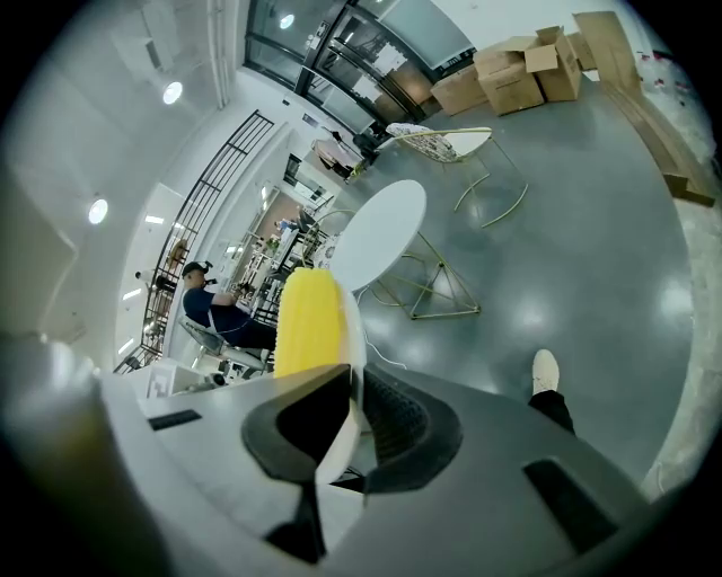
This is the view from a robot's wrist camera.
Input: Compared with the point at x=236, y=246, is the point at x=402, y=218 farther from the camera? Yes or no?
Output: no
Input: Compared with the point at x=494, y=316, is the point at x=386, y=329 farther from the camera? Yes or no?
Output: yes
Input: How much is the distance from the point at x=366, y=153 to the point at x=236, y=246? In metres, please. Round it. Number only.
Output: 4.3
